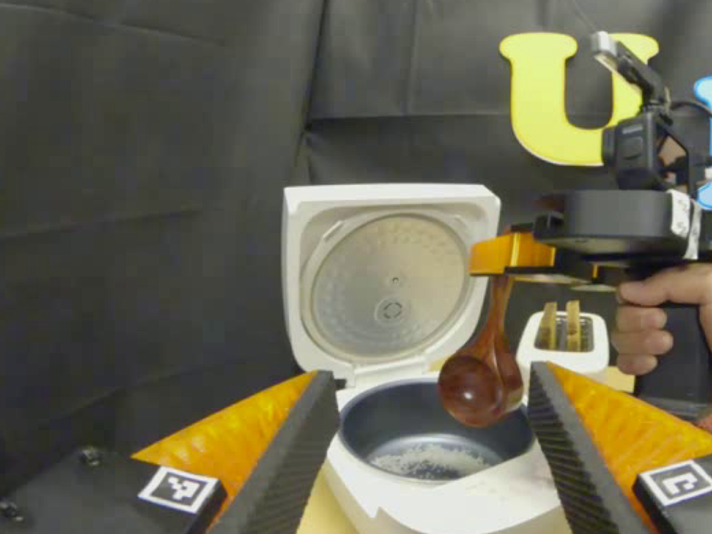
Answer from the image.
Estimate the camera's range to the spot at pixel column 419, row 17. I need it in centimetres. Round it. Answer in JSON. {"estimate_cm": 92}
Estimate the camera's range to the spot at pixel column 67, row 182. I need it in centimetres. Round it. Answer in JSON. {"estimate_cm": 63}
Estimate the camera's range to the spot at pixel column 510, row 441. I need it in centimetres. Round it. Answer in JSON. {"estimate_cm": 53}
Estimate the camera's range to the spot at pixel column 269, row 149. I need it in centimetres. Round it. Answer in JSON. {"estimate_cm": 100}
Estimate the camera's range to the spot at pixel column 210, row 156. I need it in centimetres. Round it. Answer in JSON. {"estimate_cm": 87}
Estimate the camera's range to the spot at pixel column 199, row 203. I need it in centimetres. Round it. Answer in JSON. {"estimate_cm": 87}
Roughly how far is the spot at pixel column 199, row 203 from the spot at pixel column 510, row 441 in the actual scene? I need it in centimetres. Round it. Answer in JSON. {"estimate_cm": 75}
